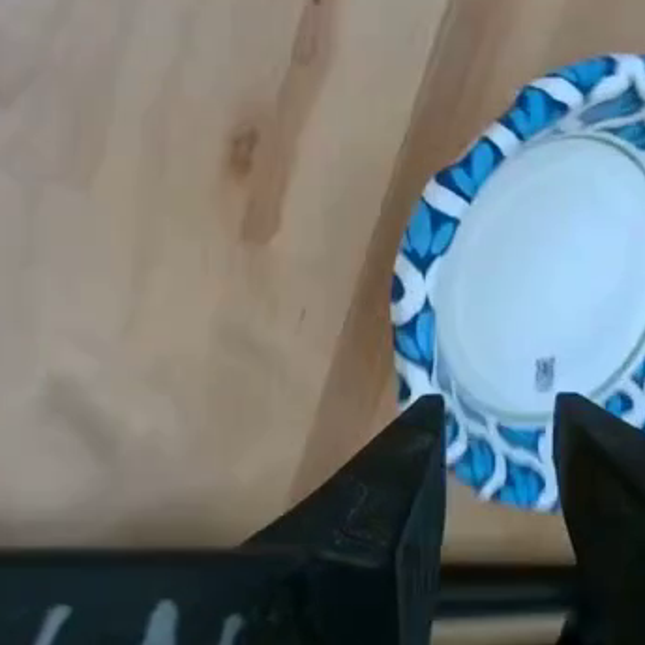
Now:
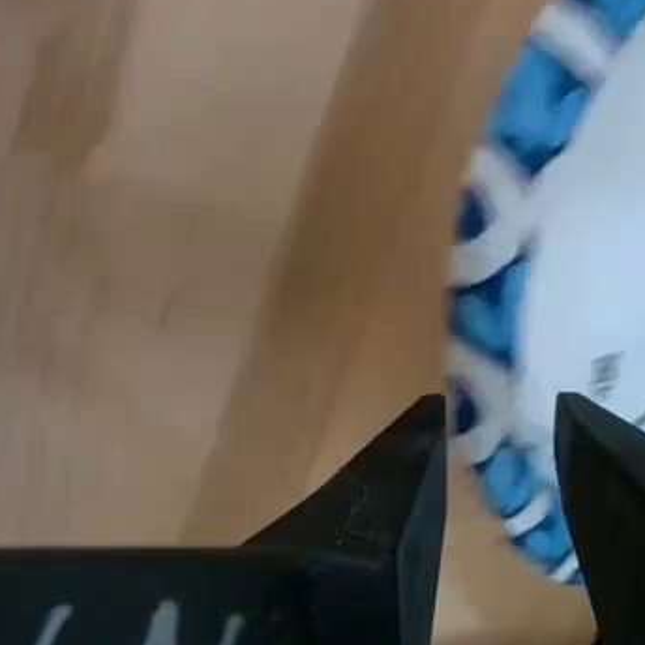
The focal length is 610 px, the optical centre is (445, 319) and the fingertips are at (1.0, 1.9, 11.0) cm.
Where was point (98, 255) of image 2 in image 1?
[271, 291]
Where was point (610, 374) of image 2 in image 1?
[549, 373]
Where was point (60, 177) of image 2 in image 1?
[257, 254]
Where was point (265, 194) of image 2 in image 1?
[350, 256]
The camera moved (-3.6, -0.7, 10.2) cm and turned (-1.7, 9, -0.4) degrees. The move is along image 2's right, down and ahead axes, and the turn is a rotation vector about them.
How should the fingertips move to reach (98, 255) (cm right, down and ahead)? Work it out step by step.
Match in image 1: (271, 291)
Lens distortion: small
With the camera's turn undone = (271, 291) rotated by (1.7, -9, 0.4) degrees = (161, 269)
Shift in x = 161 - 98 = 63 px
Pixels from centre = 161 - 445 = -284 px
Depth = (focal length * move right - pixels from centre * move ahead) / shift = (610 * (-3.6) - (-284) * 10.2) / 63 = (-2196 - (-2896.8)) / 63 = 700.8 / 63 = 11.1 cm
Right of the camera = (x - centre x) * depth / focal length = (98 - 445) * 11.1 / 610 = -6.3 cm
Down from the camera = (y - centre y) * depth / focal length = (255 - 319) * 11.1 / 610 = -1.2 cm
Offset = (right, down, depth) - fingertips = (-6.3, -1.2, 11.1) - (1.0, 1.9, 11.0) = (-7.3, -3.1, 0.1) cm
Between the fingers? no
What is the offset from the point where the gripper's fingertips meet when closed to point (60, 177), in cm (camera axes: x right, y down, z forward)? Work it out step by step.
Match in image 1: (257, 254)
Lens distortion: small
With the camera's turn undone = (257, 254) rotated by (1.7, -9, 0.4) degrees = (145, 229)
Shift in x = 145 - 60 = 85 px
Pixels from centre = 145 - 445 = -300 px
Depth = (focal length * move right - pixels from centre * move ahead) / shift = (610 * (-3.6) - (-300) * 10.2) / 85 = (-2196 - (-3060)) / 85 = 864 / 85 = 10.2 cm
Right of the camera = (x - centre x) * depth / focal length = (60 - 445) * 10.2 / 610 = -6.4 cm
Down from the camera = (y - centre y) * depth / focal length = (177 - 319) * 10.2 / 610 = -2.4 cm
Offset = (right, down, depth) - fingertips = (-6.4, -2.4, 10.2) - (1.0, 1.9, 11.0) = (-7.4, -4.3, -0.8) cm
Between the fingers? no
